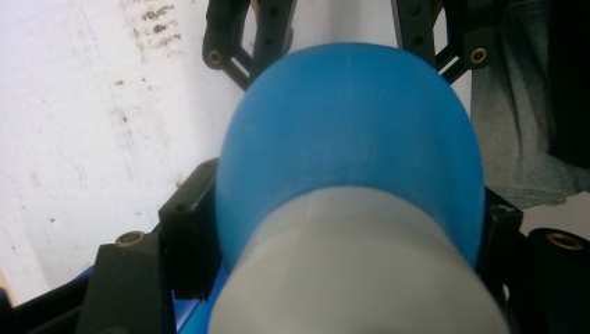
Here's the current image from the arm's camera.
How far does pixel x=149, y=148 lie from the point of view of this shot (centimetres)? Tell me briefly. Around 27.7 cm.
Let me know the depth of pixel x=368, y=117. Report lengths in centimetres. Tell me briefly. 8.0 cm.
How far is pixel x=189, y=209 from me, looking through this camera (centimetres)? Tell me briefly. 8.7 cm from the camera.
